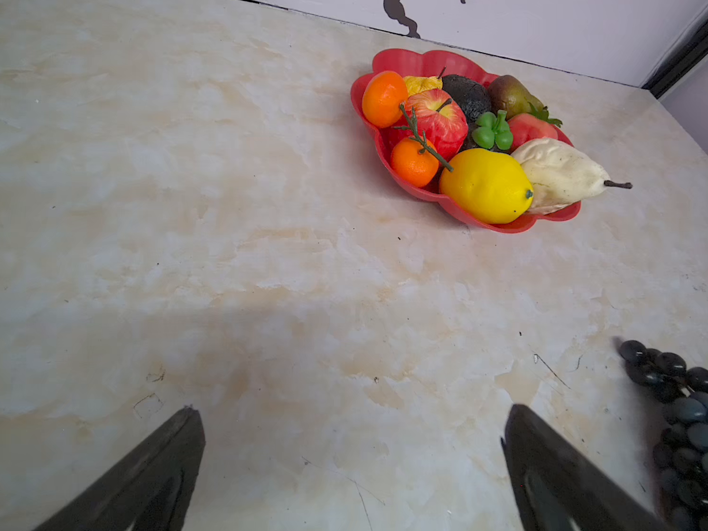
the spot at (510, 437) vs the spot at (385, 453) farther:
the spot at (385, 453)
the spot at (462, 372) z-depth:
251 millimeters
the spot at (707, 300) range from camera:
370 millimeters
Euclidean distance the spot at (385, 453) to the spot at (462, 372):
83 millimeters
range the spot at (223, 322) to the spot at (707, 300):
513 millimeters
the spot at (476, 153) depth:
273 millimeters
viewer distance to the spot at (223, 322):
221 millimeters
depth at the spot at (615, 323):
316 millimeters
